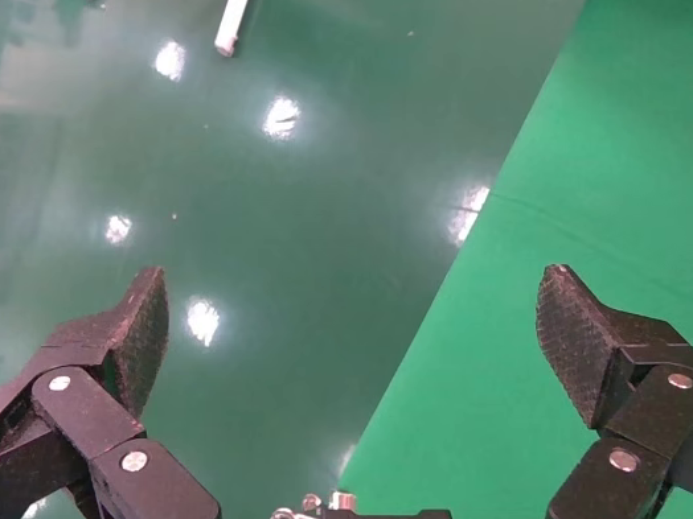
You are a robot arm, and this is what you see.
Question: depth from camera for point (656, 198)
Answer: 0.267 m

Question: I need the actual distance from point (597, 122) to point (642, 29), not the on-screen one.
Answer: 0.043 m

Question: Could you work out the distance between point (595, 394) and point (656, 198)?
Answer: 0.171 m

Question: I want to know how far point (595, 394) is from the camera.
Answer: 0.129 m

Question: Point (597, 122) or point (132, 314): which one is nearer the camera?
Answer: point (132, 314)

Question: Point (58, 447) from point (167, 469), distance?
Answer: 0.029 m

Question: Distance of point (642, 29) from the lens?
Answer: 0.272 m

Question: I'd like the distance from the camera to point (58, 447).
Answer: 0.097 m

